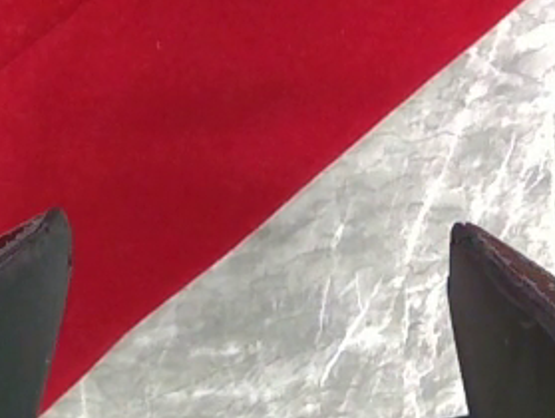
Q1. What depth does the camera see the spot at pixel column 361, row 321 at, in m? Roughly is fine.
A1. Approx. 0.35m.

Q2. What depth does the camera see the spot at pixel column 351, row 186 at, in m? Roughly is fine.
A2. Approx. 0.33m.

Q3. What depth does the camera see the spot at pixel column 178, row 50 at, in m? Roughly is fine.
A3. Approx. 0.29m.

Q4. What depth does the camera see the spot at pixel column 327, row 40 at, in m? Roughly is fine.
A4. Approx. 0.31m.

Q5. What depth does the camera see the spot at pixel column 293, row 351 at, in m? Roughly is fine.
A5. Approx. 0.34m.

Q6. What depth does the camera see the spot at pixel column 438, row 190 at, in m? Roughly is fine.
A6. Approx. 0.35m.

